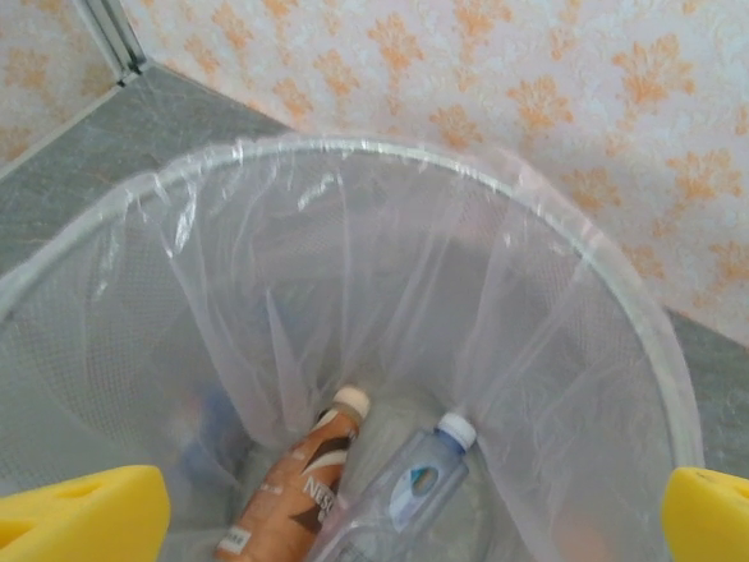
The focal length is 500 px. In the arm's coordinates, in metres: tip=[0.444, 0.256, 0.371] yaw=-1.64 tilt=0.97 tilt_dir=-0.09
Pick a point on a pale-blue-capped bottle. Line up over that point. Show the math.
Pale-blue-capped bottle: at (384, 511)
Spot straight below the gripper: (403, 560)
Gap right in the image ≈ -0.015 m
Gap up in the image ≈ 0.034 m
Image right, in the arm's axes = (cos(yaw), sin(yaw)) = (cos(-1.64), sin(-1.64)) = (-0.069, -0.998)
Image up, in the arm's axes = (-sin(yaw), cos(yaw)) = (0.998, -0.069)
Move = gap right · image right + gap up · image up = -0.015 · (-0.069, -0.998) + 0.034 · (0.998, -0.069) = (0.035, 0.013) m
Target = tip + move = (0.444, 0.256) + (0.035, 0.013) = (0.479, 0.269) m
Length of the move = √(0.035² + 0.013²) = 0.037 m
Lined up before moving (within 0.02 m)? 0.037 ≥ 0.02, so no
